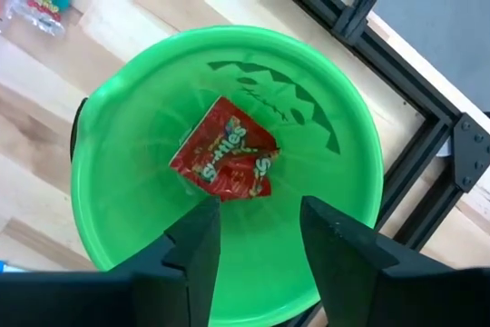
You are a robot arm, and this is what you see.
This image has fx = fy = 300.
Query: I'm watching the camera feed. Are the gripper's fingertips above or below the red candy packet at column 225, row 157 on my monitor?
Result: Below.
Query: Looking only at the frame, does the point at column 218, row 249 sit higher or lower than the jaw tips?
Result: Lower.
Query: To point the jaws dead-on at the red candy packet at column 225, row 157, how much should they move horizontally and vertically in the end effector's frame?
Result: 24 mm left / 35 mm down.
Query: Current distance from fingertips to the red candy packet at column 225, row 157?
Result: 160 mm.
